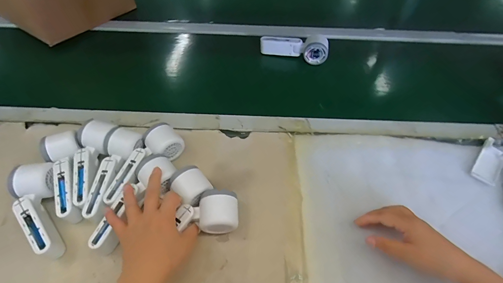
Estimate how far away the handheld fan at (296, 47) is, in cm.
68.4
